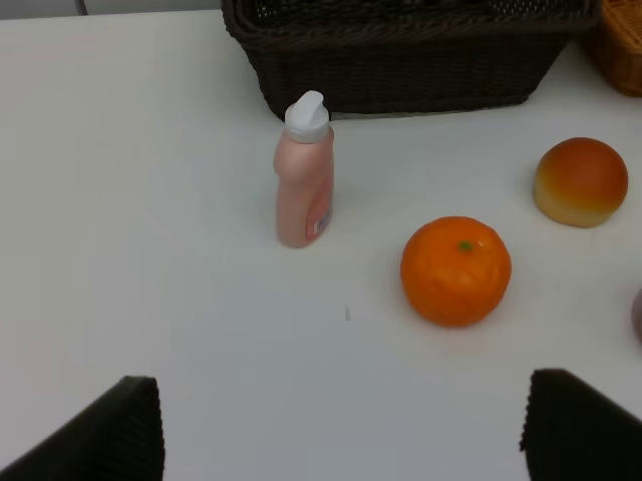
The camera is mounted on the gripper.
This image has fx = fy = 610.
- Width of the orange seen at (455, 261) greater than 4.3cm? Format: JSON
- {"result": true}
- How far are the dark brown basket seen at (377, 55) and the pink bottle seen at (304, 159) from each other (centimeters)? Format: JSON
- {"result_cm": 13.5}
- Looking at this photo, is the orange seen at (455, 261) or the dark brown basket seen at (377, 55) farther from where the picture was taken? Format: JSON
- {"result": "dark brown basket"}
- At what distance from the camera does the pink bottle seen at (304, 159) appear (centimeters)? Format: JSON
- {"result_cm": 39.0}
